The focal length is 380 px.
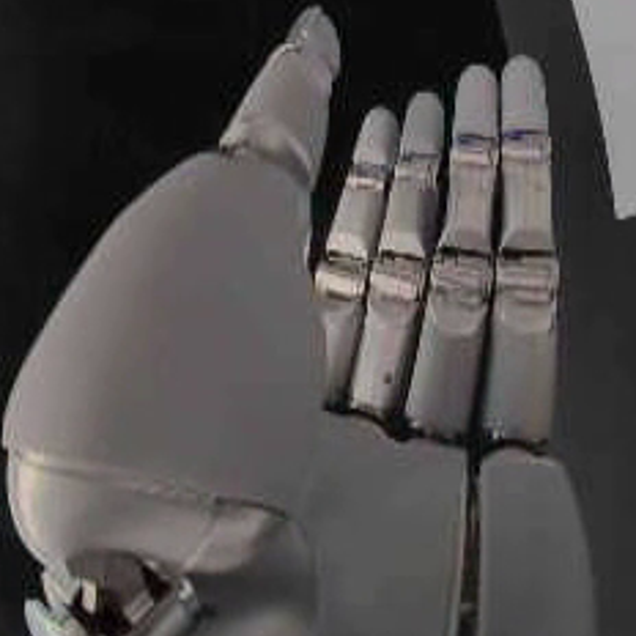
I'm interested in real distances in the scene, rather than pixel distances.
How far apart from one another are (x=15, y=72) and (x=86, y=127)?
303 millimetres

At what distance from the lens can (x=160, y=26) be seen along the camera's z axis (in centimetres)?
60.7

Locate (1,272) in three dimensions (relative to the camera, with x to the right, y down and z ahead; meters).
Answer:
(-0.641, -0.034, 0.598)

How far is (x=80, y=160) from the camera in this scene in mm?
609

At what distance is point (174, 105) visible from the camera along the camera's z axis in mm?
601

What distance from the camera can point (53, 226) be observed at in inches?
23.77

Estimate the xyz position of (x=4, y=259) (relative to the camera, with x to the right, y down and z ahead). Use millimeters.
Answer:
(-638, -57, 599)

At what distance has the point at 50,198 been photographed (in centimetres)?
60.7

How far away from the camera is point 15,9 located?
2.056 feet

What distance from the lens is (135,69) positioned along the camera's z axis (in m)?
0.609

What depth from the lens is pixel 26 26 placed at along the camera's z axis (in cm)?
62.3

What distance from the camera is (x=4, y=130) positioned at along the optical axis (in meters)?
0.613

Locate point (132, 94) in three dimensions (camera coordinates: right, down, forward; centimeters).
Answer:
(-35.7, -33.3, 60.8)
